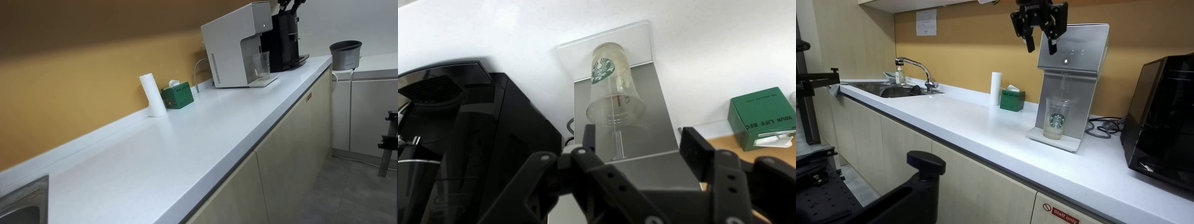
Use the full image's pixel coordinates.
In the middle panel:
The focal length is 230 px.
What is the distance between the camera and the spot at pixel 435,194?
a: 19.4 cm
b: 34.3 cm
b
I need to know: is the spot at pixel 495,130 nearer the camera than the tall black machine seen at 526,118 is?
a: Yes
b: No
a
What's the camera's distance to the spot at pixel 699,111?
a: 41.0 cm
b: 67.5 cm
b
